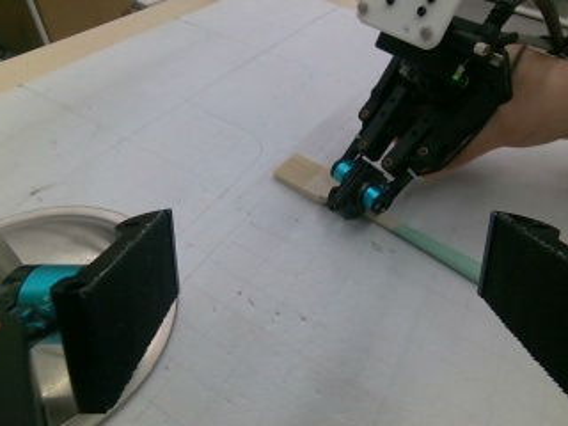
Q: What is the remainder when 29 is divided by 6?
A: The remainder is 5.
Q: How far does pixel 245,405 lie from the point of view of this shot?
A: 181 mm
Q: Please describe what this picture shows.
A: A black robotic gripper with blue parts is positioned over a green-handled utensil on a white surface, with a person's hand behind it, a round metal object at the lower left and two black gripper fingers in the foreground.
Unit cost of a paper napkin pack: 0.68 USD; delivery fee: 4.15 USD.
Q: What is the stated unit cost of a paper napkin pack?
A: 0.68 USD
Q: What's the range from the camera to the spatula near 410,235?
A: 261 mm
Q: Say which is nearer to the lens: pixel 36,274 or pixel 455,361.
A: pixel 36,274
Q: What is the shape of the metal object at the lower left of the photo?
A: The metal object appears to be round.
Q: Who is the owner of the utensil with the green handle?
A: The photo does not reveal who owns the utensil.
